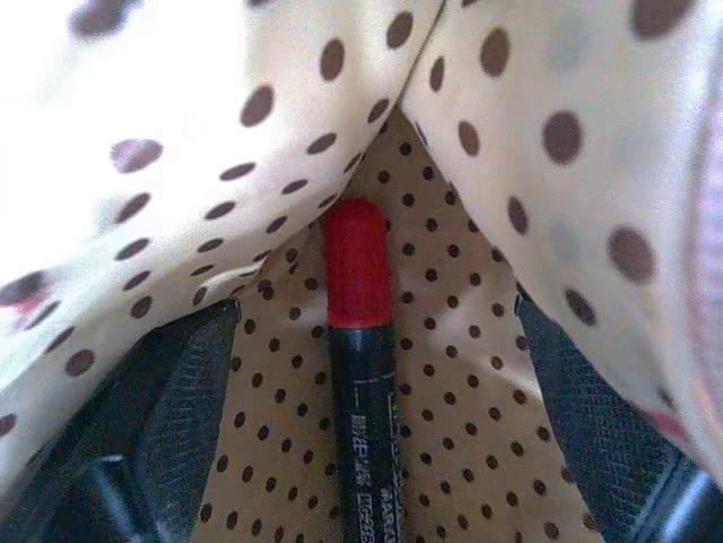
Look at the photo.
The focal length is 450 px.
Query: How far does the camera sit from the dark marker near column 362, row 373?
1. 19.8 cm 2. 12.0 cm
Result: 2
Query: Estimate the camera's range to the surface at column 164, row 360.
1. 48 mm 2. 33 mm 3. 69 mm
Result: 3
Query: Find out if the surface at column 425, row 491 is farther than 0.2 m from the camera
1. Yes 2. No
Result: 2
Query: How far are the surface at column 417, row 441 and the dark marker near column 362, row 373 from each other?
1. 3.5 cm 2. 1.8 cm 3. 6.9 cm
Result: 1
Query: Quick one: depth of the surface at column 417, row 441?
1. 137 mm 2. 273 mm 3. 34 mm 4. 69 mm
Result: 1
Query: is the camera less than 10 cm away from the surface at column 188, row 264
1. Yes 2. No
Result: 1
